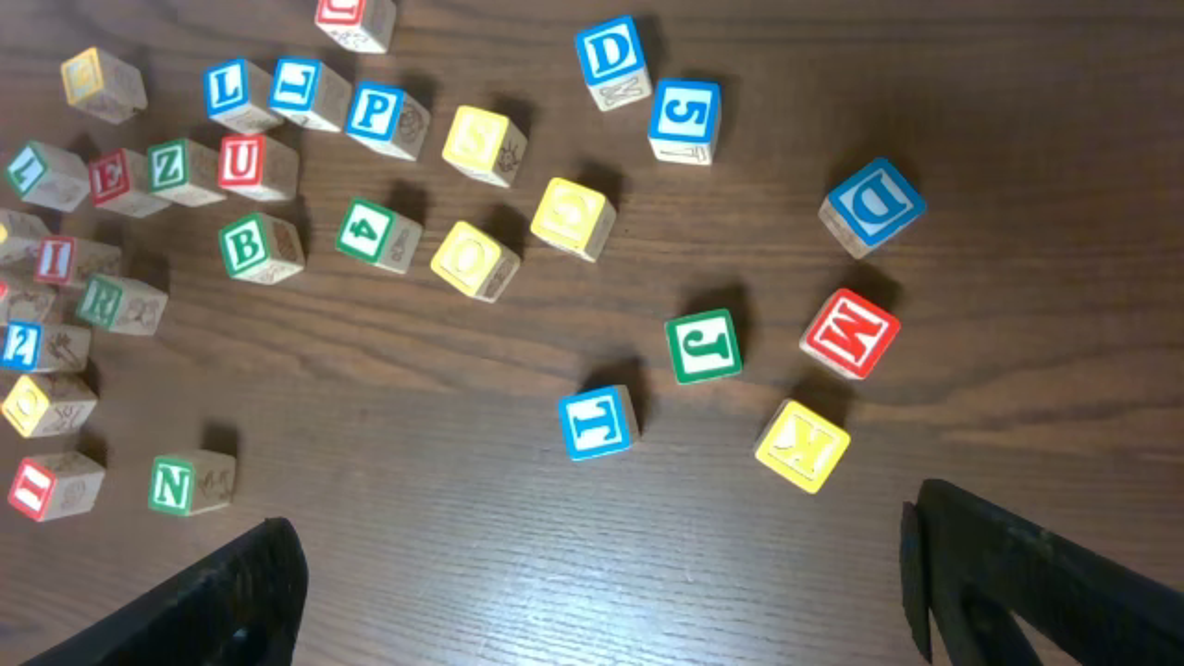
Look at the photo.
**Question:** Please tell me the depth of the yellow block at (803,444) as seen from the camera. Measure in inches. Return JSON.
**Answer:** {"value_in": 10.2}

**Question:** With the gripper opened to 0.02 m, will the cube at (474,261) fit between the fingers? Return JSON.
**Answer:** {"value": false}

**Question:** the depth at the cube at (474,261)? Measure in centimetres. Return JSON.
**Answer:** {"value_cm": 30.4}

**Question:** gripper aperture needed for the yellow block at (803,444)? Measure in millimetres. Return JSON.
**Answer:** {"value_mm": 31}

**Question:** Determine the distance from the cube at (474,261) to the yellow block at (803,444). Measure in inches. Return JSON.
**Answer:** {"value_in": 7.0}

